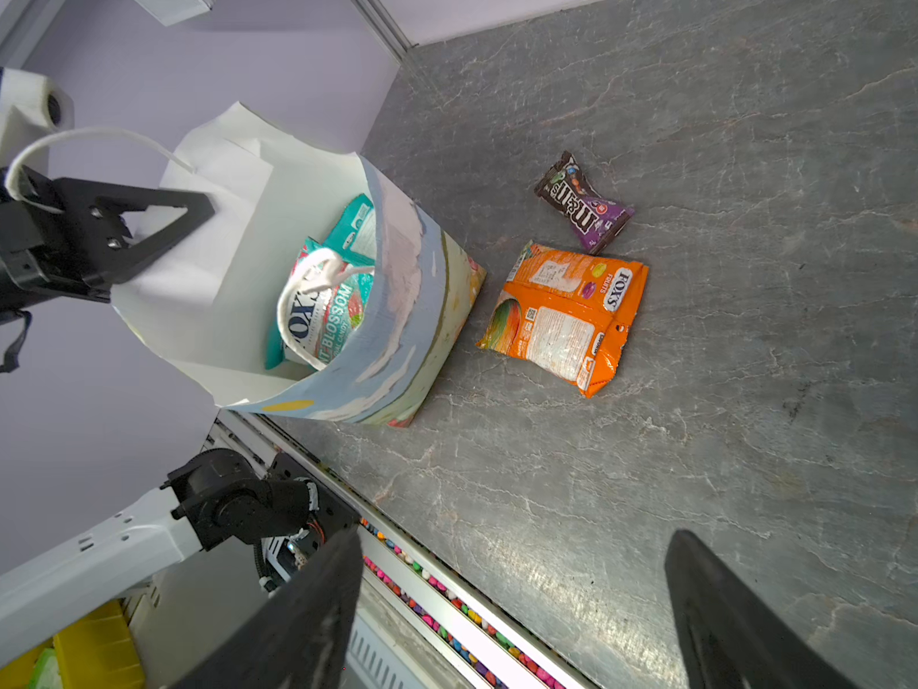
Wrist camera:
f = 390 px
### what's the forward distance to the handle at (329, 267) from the fingertips along the gripper's pointing direction
Measure in cm. A rough figure will do. Number only.
27

### what's the forward distance to the orange pack at (564, 310) from the fingertips along the gripper's pointing direction
Measure in cm. A rough figure will do. Number only.
29

### Is my end effector aligned on the orange pack at (564, 310) inside 4 cm?
nope

### Could you work out how far sideways the hand has to go to line up with the handle at (329, 267) in cm? A rough figure will do.
left by 16

